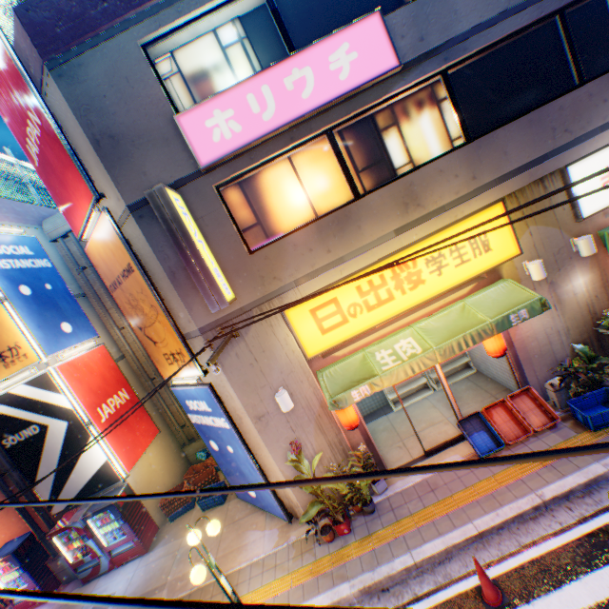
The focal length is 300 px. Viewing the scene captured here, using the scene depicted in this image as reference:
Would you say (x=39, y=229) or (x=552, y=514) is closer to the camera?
(x=552, y=514)

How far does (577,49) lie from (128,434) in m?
17.1

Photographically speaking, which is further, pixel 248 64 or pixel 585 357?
pixel 585 357

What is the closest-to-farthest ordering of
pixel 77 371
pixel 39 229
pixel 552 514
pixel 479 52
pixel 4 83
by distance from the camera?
pixel 552 514 < pixel 479 52 < pixel 4 83 < pixel 77 371 < pixel 39 229

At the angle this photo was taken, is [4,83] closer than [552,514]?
No

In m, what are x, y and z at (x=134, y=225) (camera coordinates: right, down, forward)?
(-3.70, -1.71, 6.63)

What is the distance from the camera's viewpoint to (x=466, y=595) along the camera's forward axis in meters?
5.29

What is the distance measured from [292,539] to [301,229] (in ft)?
25.1

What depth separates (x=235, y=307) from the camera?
22.6 feet

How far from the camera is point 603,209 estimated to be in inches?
280

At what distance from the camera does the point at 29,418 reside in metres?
9.57

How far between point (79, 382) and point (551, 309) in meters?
14.2

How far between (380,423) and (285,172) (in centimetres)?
834

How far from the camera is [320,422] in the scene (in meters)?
7.44

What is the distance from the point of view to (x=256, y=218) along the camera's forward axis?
7.22m

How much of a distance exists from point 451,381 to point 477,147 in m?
7.30

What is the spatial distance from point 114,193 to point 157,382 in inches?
368

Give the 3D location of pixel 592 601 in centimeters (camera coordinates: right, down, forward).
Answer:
(429, 444, 454)

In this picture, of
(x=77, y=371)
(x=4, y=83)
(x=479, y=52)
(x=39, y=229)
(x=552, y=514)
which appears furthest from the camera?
(x=39, y=229)

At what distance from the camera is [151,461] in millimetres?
11703

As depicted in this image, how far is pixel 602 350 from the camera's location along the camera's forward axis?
786cm

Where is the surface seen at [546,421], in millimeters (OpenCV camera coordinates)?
(5841, 2811, 7344)

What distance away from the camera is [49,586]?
992 cm
